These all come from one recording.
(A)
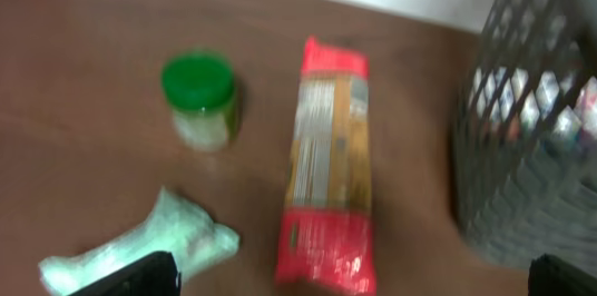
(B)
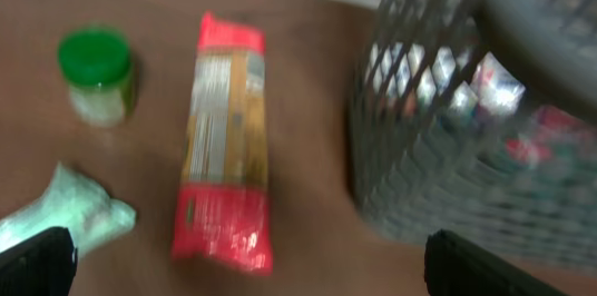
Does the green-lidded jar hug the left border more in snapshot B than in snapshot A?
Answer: yes
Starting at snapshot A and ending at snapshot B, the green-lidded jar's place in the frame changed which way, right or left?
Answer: left
